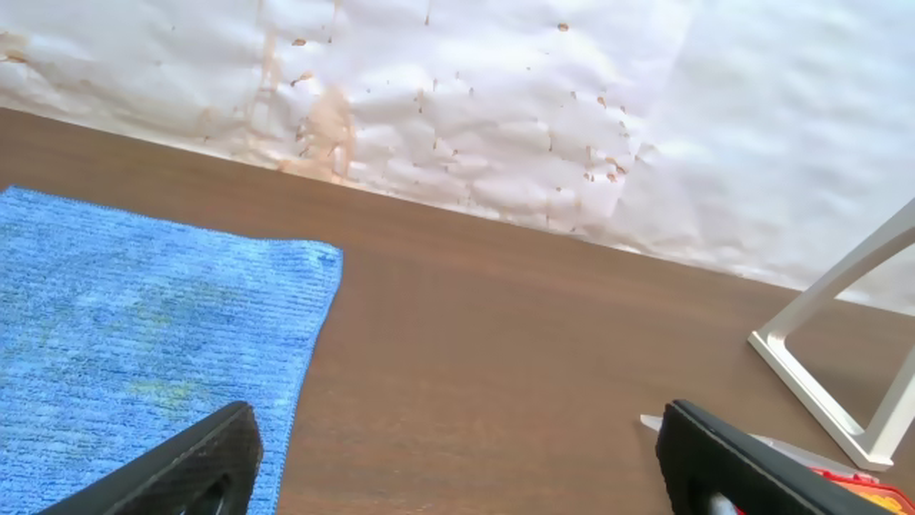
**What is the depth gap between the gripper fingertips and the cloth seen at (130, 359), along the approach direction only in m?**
0.146 m

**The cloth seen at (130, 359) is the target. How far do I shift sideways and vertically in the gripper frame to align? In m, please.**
0.208 m left and 0.111 m down

